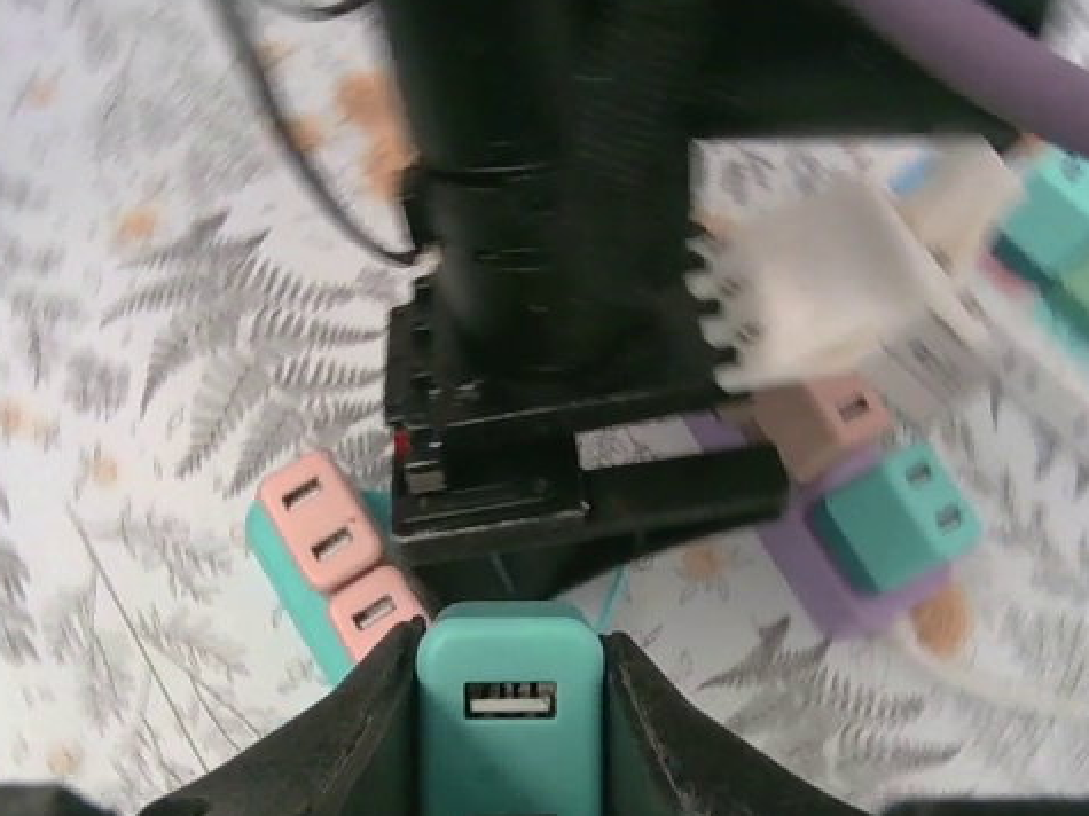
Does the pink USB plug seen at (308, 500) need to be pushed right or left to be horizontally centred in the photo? right
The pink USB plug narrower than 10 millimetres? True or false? false
